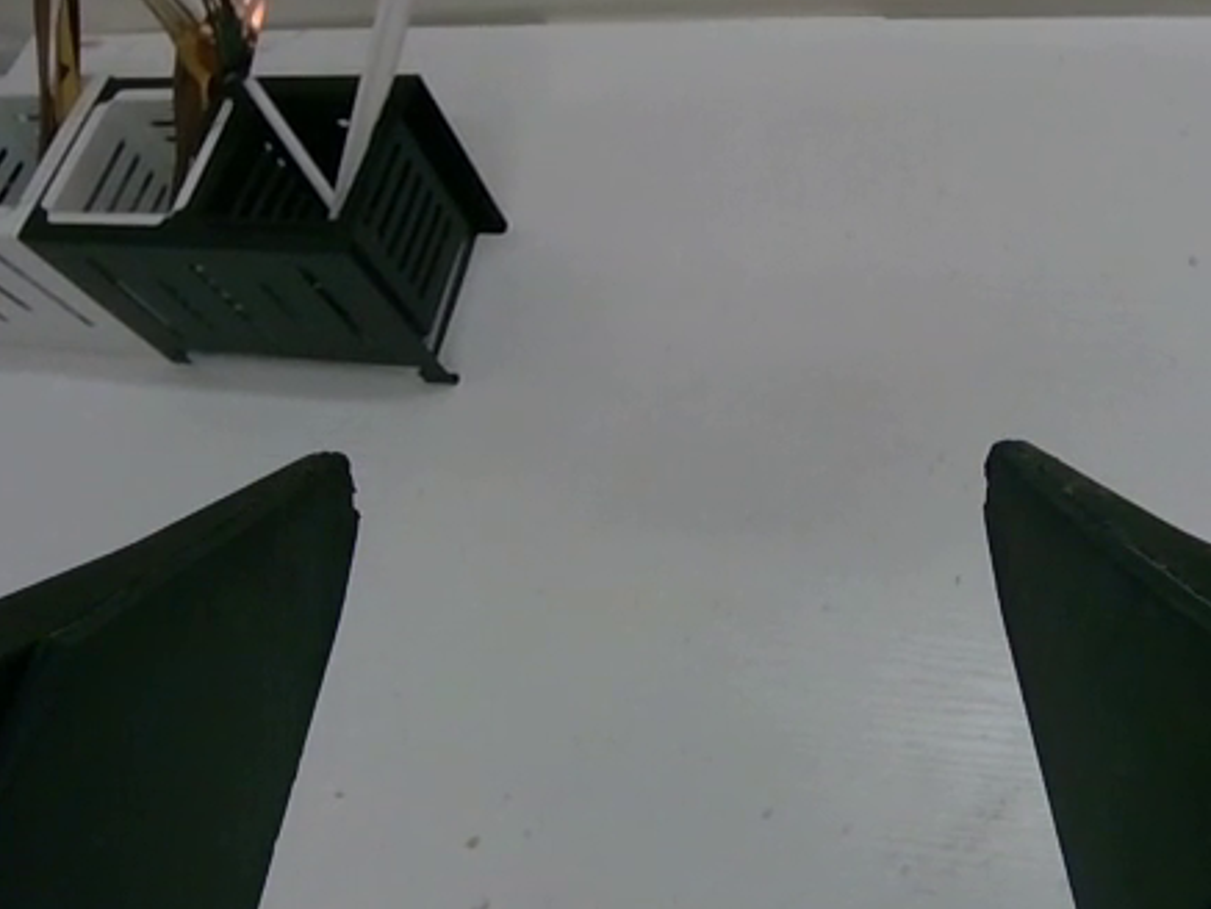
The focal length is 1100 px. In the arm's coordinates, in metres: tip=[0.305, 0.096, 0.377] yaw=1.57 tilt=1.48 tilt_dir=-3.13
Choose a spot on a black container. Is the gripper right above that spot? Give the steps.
Black container: pixel (248, 272)
Going straight down, the gripper lands at: (873, 866)
Gap right in the picture ≈ -0.264 m
Gap up in the picture ≈ 0.251 m
Picture right, in the arm's axes = (cos(yaw), sin(yaw)) = (cos(1.57), sin(1.57)) = (0.001, 1.000)
Picture up, in the arm's axes = (-sin(yaw), cos(yaw)) = (-1.000, 0.001)
Move = gap right × picture right + gap up × picture up = -0.264 × (0.001, 1.000) + 0.251 × (-1.000, 0.001) = (-0.251, -0.264) m
Target = tip + move = (0.305, 0.096) + (-0.251, -0.264) = (0.054, -0.168) m
Length of the move = √((-0.251)² + (-0.264)²) = 0.364 m
Lined up (within 0.02 m)? 0.364 ≥ 0.02, so no
